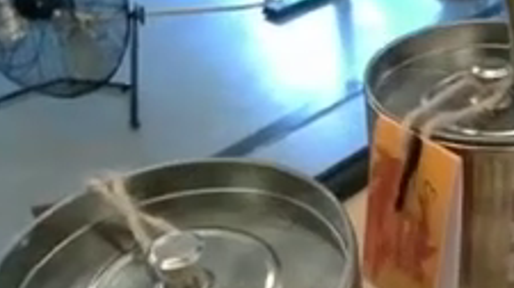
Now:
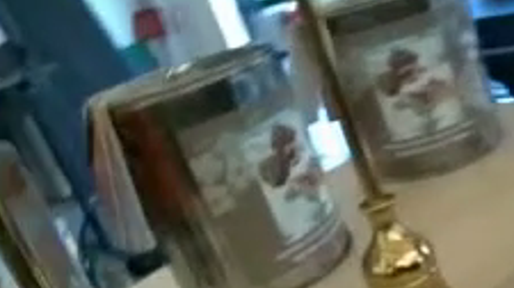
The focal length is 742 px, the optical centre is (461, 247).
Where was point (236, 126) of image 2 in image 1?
out of view
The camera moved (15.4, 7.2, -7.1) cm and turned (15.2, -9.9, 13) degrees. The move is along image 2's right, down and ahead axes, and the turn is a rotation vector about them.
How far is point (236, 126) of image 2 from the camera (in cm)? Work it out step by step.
Match in image 1: out of view, so can't triangulate
Estimated depth ~ 27.4 cm
